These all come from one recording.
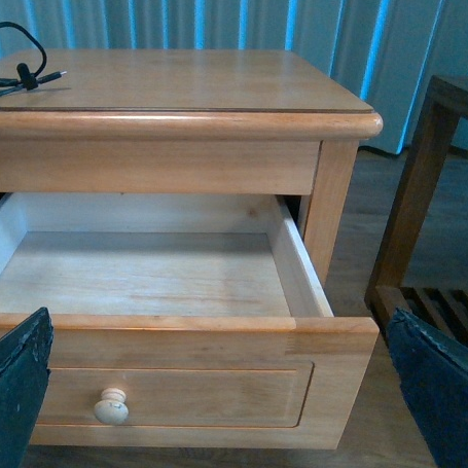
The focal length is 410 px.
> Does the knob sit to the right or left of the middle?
left
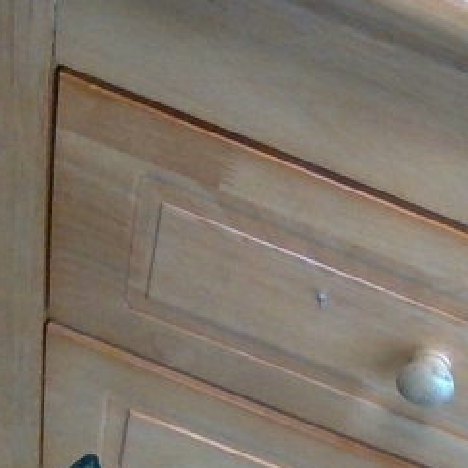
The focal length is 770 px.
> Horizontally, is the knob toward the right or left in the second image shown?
right
